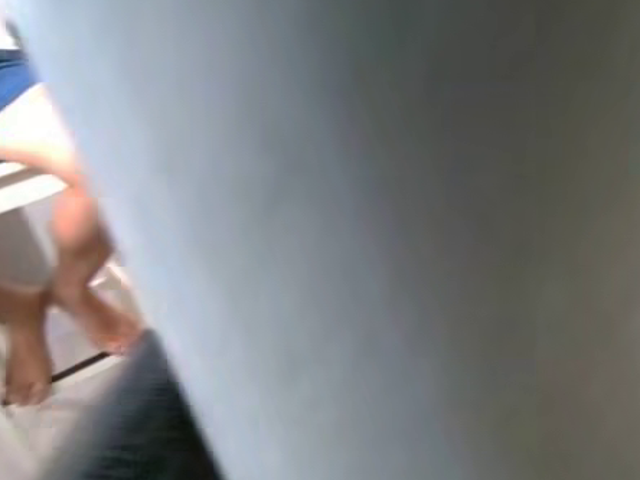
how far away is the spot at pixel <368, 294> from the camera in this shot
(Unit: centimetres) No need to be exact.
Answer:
Looks like 5 centimetres.
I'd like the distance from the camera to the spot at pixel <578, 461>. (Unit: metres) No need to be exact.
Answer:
Roughly 0.05 metres.
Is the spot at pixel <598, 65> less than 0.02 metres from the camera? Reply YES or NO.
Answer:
NO
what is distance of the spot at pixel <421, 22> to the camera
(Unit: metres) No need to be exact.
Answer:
It's 0.04 metres away.
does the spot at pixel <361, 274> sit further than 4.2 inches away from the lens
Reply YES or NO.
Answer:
NO
